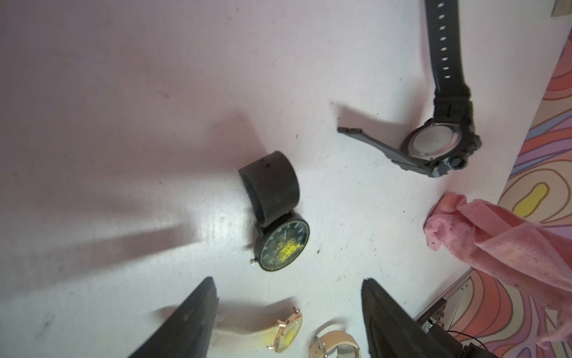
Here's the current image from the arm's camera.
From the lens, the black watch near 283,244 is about 13.0 cm away.
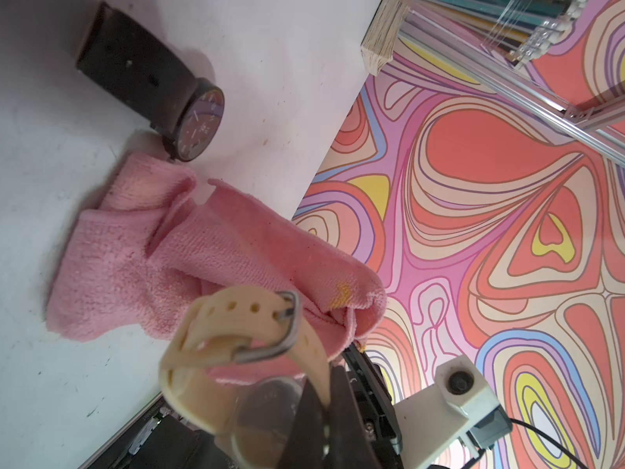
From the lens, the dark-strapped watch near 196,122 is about 13.0 cm away.
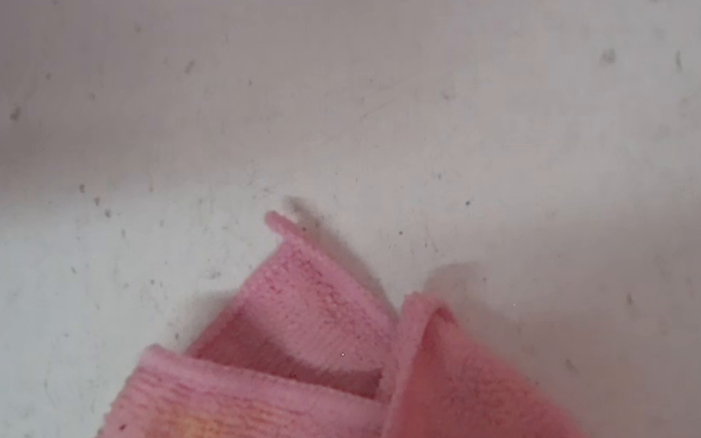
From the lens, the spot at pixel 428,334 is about 12.1 cm away.
